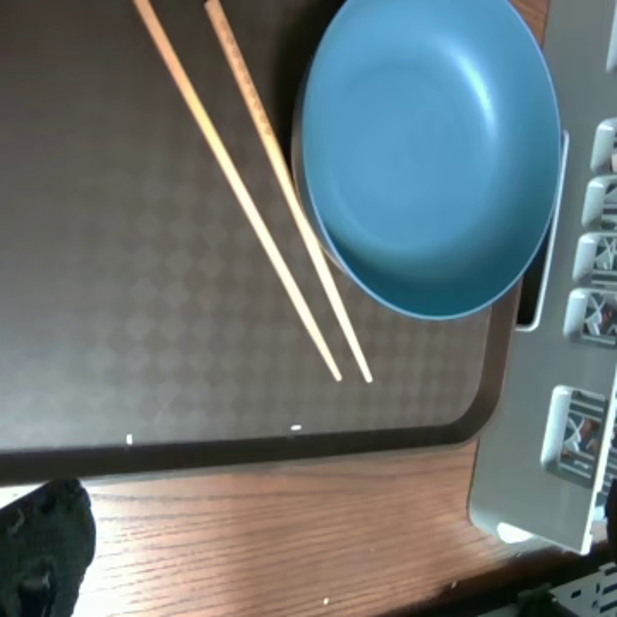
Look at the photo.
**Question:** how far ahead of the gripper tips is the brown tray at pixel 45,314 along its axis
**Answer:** roughly 16.8cm

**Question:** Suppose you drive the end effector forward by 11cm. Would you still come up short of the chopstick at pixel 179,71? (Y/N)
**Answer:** Y

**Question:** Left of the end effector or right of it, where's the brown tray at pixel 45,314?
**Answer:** left

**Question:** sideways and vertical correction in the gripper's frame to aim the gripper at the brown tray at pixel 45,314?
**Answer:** left 14.4cm and down 4.7cm

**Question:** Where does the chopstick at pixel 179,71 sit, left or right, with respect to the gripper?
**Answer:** left

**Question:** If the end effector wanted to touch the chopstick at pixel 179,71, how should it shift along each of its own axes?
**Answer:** left 8.5cm, up 5.7cm and forward 24.0cm

